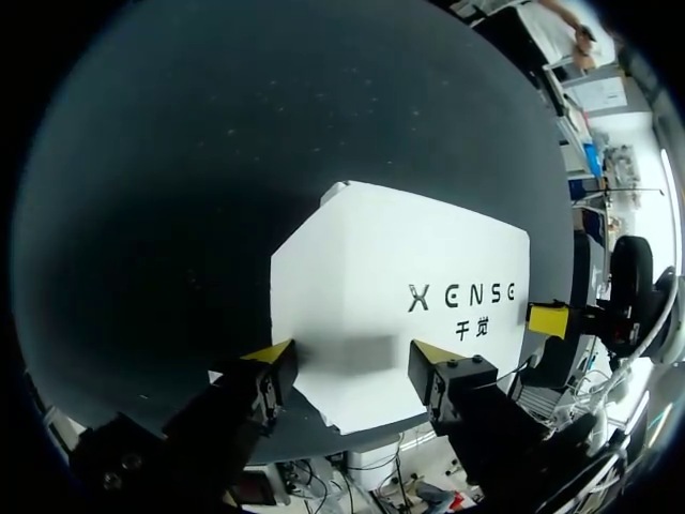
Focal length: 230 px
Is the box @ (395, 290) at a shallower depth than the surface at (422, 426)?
yes

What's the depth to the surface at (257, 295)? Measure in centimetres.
about 13.1 centimetres

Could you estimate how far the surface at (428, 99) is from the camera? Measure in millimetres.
about 174 millimetres

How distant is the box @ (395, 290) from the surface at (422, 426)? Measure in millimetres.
about 1648 millimetres

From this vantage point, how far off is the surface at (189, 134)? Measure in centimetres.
about 10.5 centimetres

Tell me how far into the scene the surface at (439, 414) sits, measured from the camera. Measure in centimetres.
about 6.9 centimetres

